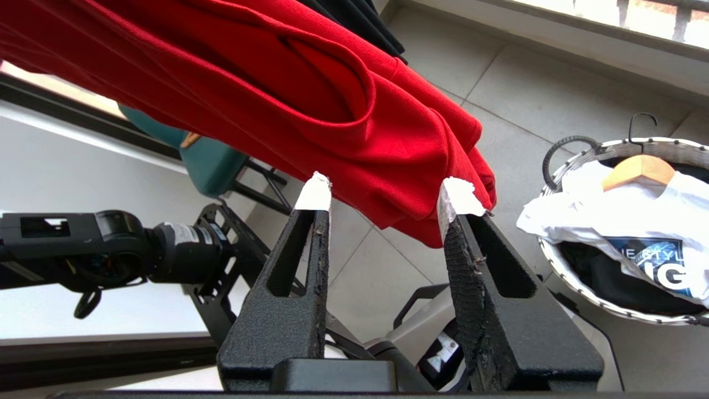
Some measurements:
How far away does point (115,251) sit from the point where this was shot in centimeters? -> 41.9 centimeters
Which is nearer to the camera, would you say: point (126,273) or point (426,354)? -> point (126,273)
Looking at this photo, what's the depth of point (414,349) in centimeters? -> 97.7 centimeters
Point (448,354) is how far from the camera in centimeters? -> 93.9 centimeters
